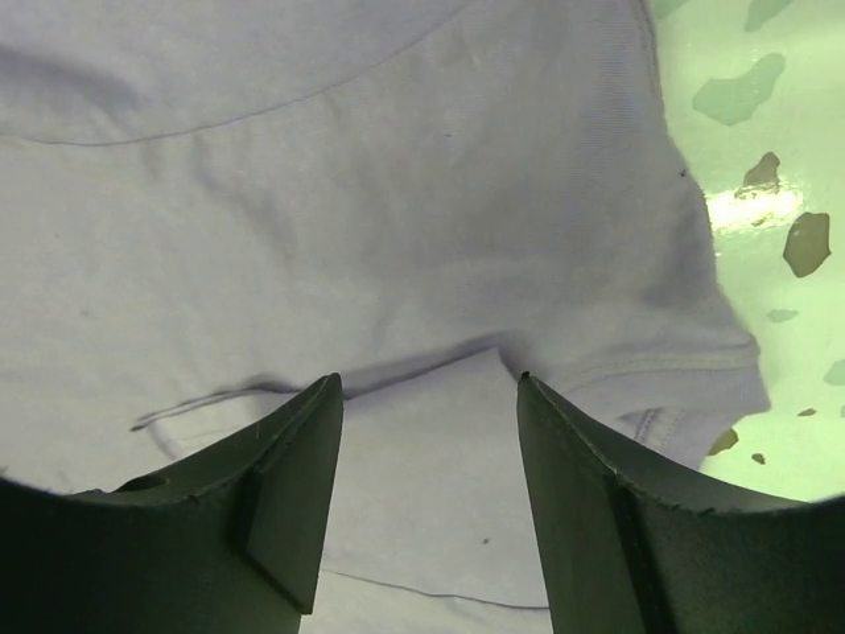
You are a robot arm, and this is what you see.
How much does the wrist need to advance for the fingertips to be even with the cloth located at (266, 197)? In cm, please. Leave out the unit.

7.0

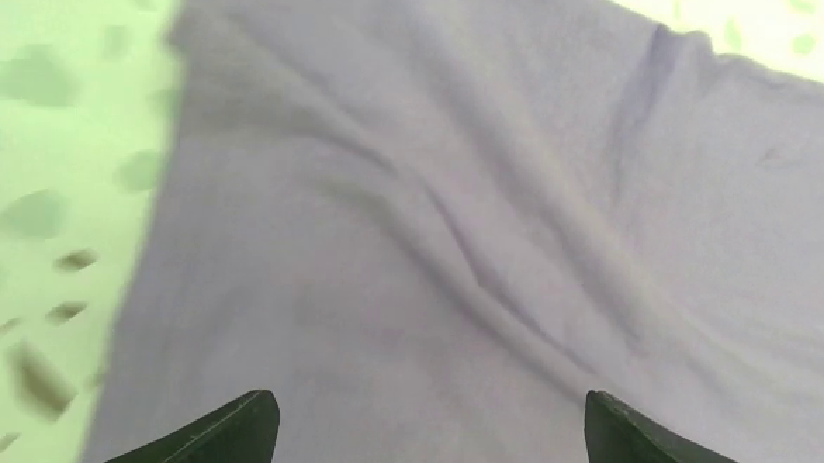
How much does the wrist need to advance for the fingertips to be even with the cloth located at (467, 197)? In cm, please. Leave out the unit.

11.3

